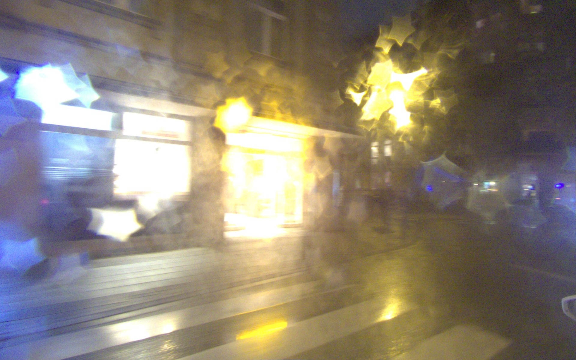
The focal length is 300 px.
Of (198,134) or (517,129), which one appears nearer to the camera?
(198,134)

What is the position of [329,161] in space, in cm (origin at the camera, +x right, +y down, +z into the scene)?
(132, -66, 992)

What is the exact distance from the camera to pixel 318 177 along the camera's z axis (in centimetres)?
960

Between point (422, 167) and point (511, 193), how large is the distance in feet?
26.9

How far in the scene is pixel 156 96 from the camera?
5.90m

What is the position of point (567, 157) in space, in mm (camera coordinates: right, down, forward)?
(25172, -2198, 26782)

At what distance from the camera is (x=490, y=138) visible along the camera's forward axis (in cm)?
2547

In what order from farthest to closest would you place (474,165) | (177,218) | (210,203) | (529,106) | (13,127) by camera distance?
(474,165) > (529,106) > (210,203) > (177,218) > (13,127)

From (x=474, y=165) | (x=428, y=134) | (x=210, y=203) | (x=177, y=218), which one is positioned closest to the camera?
(x=177, y=218)

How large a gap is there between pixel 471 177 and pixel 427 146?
5.22m

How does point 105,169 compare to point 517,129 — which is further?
point 517,129

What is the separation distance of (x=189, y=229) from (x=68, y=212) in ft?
7.95

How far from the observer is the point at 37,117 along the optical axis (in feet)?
18.4

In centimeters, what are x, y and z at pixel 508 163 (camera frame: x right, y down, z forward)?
(1801, -144, 2433)

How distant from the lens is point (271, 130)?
29.6ft

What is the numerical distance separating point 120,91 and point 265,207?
8.03m

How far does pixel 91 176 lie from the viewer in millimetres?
6113

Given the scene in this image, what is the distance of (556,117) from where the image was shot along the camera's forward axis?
81.8 feet

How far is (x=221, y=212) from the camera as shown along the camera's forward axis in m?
7.72

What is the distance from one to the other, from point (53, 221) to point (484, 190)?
3219 centimetres

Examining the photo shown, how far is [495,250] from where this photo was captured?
716 centimetres

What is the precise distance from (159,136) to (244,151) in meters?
2.60

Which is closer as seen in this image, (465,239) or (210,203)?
(210,203)
